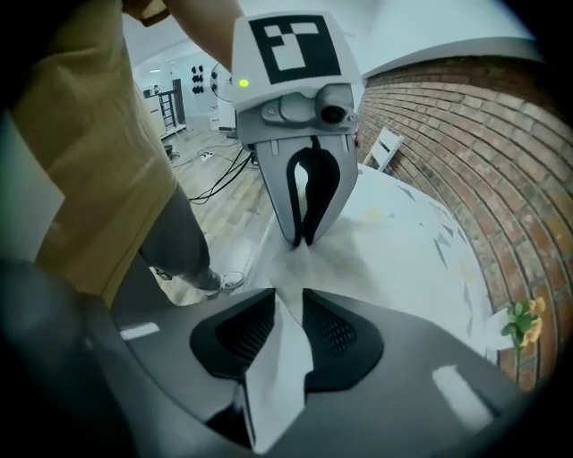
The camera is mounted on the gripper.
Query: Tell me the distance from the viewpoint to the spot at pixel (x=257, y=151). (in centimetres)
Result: 10.0
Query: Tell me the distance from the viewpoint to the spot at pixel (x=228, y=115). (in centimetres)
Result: 202.4
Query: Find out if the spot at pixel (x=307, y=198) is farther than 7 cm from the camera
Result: yes
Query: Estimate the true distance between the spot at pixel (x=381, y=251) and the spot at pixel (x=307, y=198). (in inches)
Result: 5.0
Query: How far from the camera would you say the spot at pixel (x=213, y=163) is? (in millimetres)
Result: 1490
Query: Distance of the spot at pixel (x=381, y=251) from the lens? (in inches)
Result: 6.3
